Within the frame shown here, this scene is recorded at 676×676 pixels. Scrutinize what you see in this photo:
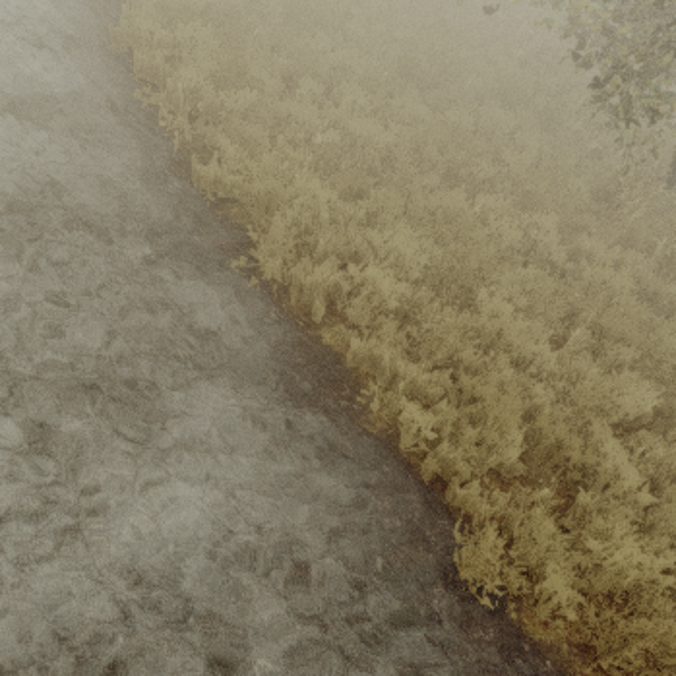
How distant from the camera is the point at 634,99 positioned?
355 inches

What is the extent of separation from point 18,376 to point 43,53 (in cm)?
602

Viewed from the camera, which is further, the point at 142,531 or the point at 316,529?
the point at 316,529

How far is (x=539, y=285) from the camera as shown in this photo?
313 inches

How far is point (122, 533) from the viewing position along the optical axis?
3842 mm

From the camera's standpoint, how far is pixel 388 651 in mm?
3850

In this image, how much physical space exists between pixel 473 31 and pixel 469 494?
14.8 m

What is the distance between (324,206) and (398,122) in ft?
13.6

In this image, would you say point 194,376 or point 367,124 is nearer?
point 194,376

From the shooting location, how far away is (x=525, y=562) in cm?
461

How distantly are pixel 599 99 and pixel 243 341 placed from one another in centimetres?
687

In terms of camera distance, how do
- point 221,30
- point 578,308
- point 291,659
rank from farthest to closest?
point 221,30 → point 578,308 → point 291,659

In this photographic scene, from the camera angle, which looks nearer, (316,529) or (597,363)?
(316,529)

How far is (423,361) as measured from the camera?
633cm

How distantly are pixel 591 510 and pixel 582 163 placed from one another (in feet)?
28.2

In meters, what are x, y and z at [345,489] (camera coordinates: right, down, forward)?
(0.05, 1.22, 4.78)

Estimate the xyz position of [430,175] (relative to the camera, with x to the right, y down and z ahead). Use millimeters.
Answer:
(1219, -2099, 8993)

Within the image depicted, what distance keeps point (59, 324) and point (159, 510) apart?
1965 millimetres

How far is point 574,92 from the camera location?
15472 millimetres

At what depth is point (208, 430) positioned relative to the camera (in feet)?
15.6

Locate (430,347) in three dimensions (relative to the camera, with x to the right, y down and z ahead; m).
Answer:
(0.89, 0.15, 6.21)

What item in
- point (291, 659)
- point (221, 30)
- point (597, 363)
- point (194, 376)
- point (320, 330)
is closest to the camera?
point (291, 659)

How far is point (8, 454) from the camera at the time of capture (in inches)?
157
